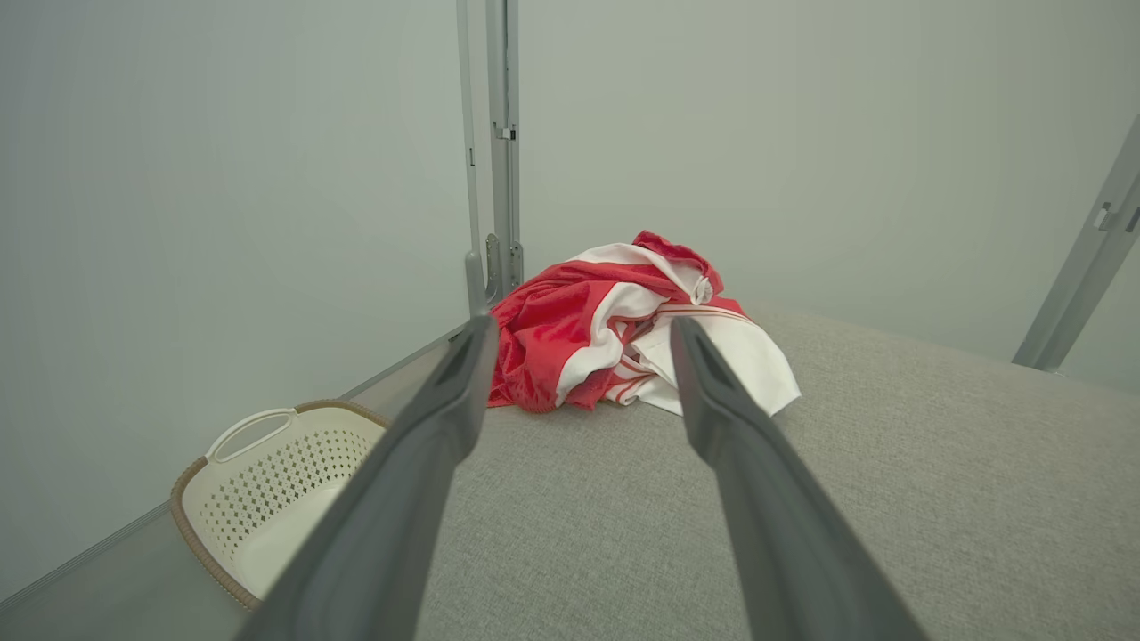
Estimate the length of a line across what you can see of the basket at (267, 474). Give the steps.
Real size ≈ 23.8 cm
Endpoints: (202, 564), (321, 400)
Size in the image = √((321 − 202)² + (564 − 400)²) = 203 px
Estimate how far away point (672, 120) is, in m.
0.772
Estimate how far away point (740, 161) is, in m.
0.744
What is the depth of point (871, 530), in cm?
24.7
